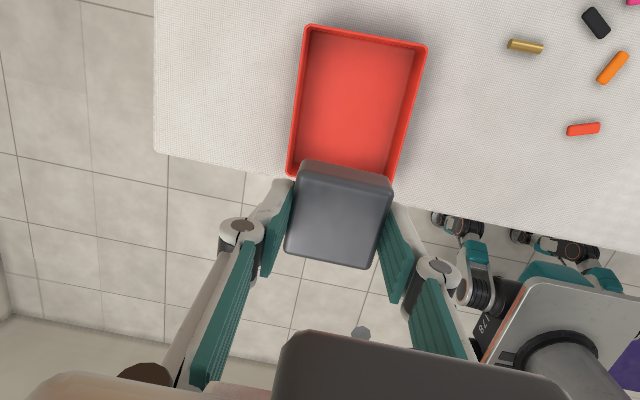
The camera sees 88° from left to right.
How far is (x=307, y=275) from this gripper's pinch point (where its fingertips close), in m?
1.321

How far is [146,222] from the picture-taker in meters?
1.392

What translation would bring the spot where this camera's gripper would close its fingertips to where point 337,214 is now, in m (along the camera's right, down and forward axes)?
(0.001, -0.005, -0.004)

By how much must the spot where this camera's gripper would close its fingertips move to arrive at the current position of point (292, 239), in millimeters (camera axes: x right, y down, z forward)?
(-23, 8, 3)

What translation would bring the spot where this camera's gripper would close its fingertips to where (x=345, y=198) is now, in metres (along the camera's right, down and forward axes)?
(0.004, -0.014, -0.008)

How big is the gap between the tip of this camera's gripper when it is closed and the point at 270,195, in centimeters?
3.8

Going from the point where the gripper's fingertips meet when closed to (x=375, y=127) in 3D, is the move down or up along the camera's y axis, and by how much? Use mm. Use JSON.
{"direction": "up", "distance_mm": 112}

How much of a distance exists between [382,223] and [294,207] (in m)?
0.046

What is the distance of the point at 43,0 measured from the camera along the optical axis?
1.085 m

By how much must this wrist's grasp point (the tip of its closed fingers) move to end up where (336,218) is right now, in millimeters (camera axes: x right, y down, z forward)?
(0, -3, -3)

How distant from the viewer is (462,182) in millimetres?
480

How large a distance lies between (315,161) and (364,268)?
0.209ft

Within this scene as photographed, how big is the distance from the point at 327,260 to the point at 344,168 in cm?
5.0

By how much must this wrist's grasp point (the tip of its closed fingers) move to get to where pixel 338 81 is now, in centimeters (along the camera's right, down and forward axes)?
(1.6, -16.7, 26.0)

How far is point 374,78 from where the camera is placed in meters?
0.428

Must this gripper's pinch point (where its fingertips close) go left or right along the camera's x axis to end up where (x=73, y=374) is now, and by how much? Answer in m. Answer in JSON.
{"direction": "left", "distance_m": 0.043}

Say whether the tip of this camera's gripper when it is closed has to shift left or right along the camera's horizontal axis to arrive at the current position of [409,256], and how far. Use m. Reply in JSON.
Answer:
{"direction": "right", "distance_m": 0.028}

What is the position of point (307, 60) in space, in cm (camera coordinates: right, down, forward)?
(-1.6, -17.8, 42.3)

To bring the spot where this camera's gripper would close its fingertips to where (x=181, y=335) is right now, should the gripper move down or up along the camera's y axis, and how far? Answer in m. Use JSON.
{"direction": "down", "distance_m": 0.022}

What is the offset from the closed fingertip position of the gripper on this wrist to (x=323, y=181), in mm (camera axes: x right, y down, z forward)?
(-7, -22, -10)
